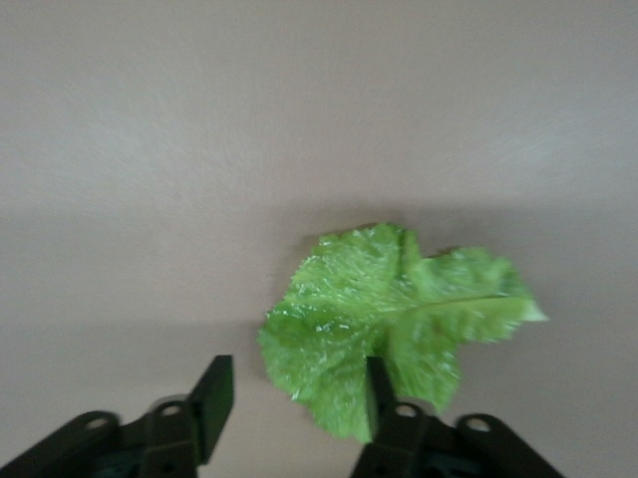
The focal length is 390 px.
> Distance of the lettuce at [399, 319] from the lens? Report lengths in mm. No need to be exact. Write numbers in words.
One hundred ninety-six millimetres.
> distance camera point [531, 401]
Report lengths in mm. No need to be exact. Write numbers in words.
Two hundred forty-three millimetres.
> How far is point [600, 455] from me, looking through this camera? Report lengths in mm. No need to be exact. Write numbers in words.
Two hundred fifty millimetres.
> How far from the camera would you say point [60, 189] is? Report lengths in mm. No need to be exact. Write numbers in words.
Two hundred sixteen millimetres.
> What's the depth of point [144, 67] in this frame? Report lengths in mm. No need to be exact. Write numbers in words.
Two hundred nine millimetres.
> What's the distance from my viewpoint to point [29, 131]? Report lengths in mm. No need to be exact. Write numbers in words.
Two hundred eleven millimetres.
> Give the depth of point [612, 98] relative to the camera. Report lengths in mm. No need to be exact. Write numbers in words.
Two hundred twenty-one millimetres.
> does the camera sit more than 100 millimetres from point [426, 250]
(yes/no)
Yes.
